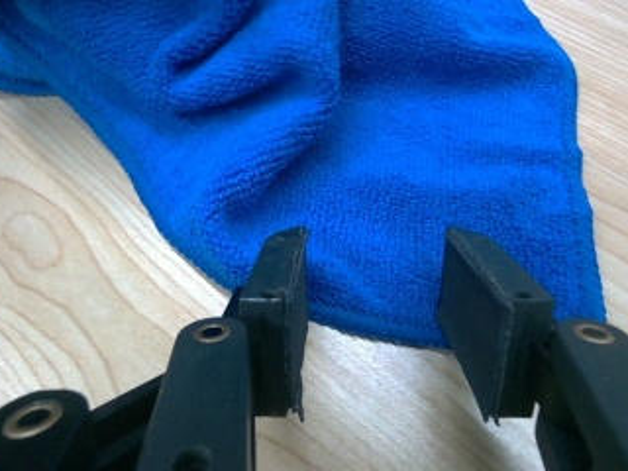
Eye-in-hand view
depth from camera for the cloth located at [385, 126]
12.1 cm
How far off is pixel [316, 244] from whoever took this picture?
10.0 cm
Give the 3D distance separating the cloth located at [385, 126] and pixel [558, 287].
6.2 cm
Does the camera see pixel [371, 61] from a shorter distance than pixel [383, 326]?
no
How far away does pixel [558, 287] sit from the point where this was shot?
9.0 cm
